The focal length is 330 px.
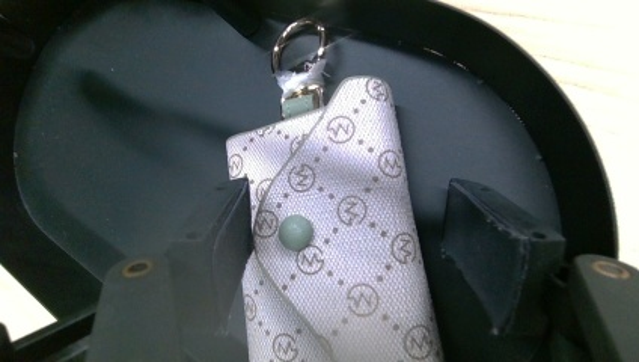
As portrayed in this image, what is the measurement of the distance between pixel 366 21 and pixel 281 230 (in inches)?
3.18

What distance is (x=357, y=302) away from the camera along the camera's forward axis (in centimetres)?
9.0

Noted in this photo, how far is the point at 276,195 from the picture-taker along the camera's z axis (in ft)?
0.32

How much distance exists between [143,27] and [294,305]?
6.50 inches

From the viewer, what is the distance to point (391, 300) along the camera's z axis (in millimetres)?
88

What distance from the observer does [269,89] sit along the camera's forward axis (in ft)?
0.46

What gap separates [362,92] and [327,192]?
3.2 centimetres

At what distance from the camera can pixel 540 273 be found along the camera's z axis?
0.06 meters

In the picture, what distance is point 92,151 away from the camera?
0.17 m

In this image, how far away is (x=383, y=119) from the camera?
0.10 meters

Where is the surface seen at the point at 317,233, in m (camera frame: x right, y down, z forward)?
(0.000, 0.015, 0.095)

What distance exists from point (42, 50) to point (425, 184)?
0.772 ft

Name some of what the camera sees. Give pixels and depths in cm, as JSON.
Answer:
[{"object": "black tray", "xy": [112, 112], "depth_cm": 17.4}]

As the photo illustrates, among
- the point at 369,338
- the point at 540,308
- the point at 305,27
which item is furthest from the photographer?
the point at 305,27

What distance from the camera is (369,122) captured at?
97 millimetres

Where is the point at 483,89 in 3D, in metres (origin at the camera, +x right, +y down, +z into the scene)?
(0.055, -0.030, 0.109)

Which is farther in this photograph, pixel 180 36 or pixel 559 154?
pixel 180 36

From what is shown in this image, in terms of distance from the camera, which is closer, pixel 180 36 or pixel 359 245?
pixel 359 245
